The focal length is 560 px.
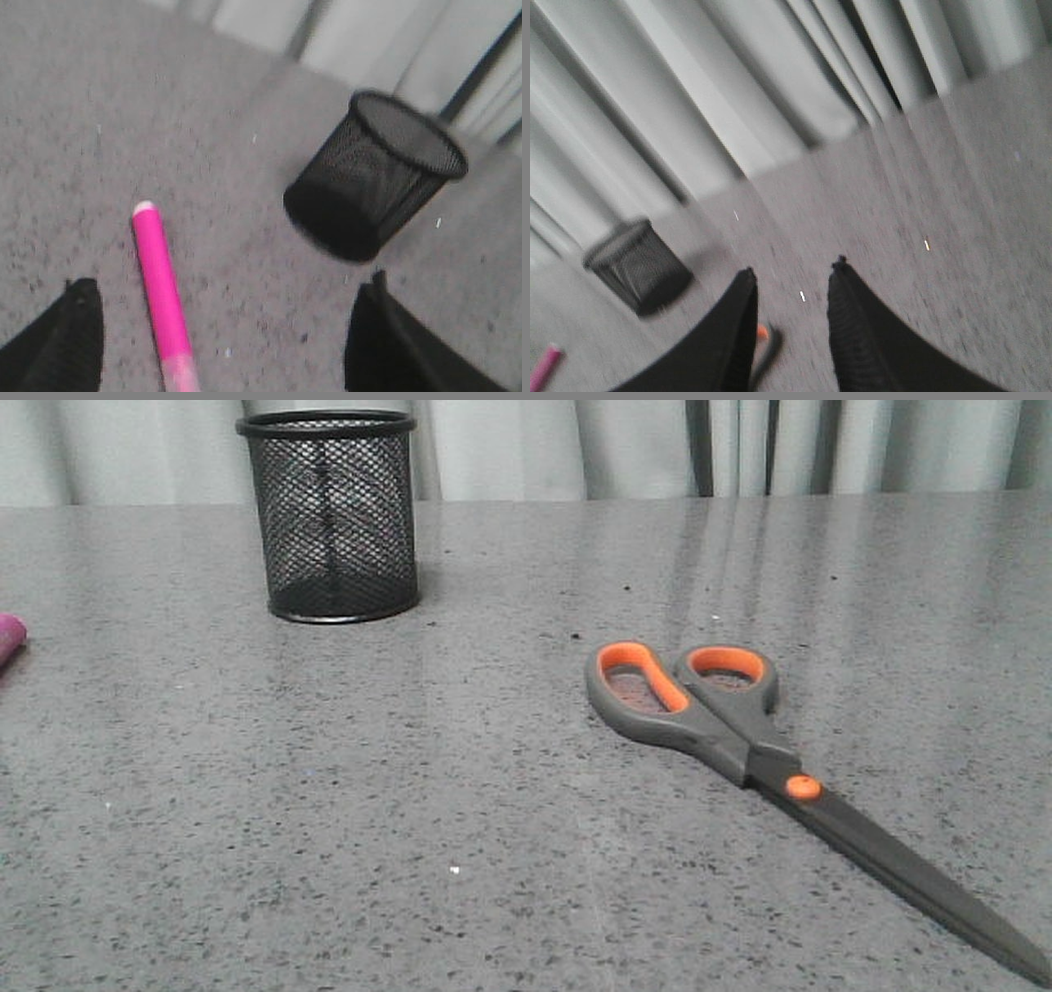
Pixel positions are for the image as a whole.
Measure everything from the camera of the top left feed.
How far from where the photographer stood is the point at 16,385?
0.074 metres

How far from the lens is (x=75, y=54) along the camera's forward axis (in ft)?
1.431

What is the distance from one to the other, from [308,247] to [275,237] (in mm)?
26

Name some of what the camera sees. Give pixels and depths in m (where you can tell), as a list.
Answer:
- slim magenta-pink pen (164, 333): 0.276 m
- black wire-mesh cup (370, 175)

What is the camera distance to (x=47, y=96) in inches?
14.96

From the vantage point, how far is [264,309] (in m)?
0.336

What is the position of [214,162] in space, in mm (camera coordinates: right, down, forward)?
(-35, -26, 419)

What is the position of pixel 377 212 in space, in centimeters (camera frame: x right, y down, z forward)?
(7.5, 1.1, 37.1)

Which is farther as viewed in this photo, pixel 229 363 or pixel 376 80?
pixel 376 80

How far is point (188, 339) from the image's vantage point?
11.08 inches

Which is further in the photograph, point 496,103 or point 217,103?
point 496,103

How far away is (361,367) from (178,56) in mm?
461

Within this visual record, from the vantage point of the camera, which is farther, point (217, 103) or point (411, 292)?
point (217, 103)

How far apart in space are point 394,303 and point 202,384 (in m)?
0.200

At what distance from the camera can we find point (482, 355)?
1.341ft

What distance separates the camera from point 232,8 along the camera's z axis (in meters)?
0.577

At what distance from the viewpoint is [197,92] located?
484mm

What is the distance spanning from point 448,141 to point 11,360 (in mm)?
357
